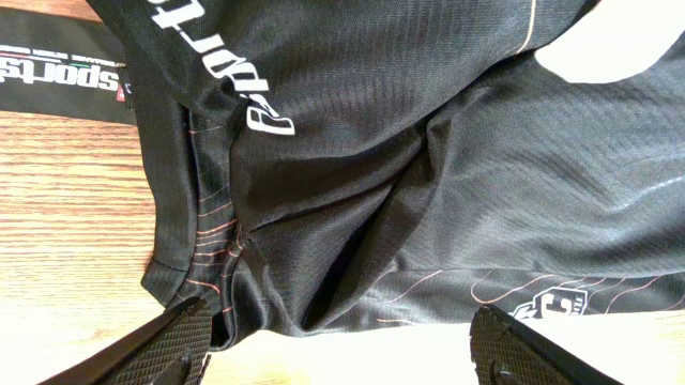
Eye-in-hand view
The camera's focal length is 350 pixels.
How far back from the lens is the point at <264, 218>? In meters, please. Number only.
0.105

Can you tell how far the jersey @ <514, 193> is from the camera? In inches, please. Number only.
4.7

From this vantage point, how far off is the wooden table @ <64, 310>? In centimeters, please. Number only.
17.0

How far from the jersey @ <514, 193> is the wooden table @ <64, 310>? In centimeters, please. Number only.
21.1

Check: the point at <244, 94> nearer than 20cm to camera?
Yes.

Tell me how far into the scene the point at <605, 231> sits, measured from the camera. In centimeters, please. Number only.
14.0

